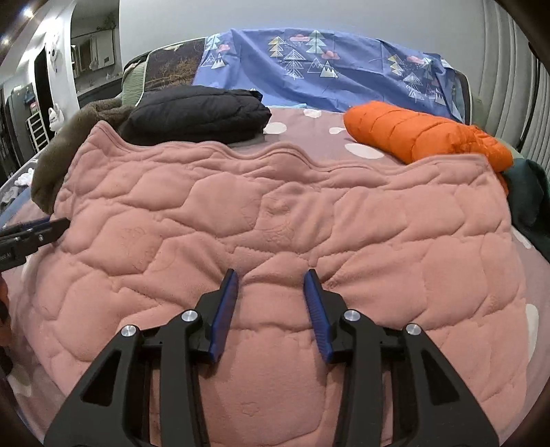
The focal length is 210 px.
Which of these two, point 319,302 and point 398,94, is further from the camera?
point 398,94

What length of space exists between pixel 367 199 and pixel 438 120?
0.25 meters

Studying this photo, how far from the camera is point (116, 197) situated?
0.12m

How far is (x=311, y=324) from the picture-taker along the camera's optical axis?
0.09 metres

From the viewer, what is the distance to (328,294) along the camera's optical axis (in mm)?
88

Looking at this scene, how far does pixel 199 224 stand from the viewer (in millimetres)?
115

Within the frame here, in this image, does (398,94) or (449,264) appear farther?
(398,94)

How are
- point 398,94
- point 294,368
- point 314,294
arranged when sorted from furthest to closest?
point 398,94 → point 314,294 → point 294,368

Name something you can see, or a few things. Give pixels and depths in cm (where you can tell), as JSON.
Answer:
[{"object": "blue patterned sheet", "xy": [327, 76], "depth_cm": 77.5}, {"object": "large pink quilted garment", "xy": [275, 220], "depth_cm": 12.1}, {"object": "folded orange puffer jacket", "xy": [423, 138], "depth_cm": 21.6}, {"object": "dark green garment", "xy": [526, 193]}, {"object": "folded black puffer jacket", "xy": [196, 113], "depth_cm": 27.8}]

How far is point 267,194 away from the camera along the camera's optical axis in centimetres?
13.2

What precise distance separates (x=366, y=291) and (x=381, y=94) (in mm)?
1016

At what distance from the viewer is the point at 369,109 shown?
1.164ft

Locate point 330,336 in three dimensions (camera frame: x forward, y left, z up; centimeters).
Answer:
(6.7, -2.2, -4.1)

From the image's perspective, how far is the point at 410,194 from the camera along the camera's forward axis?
0.426 ft

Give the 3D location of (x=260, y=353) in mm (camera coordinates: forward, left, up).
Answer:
(74, 4, -52)

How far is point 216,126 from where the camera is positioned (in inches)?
11.53

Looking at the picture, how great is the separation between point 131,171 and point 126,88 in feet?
5.13

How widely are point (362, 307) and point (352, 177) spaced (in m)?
0.10
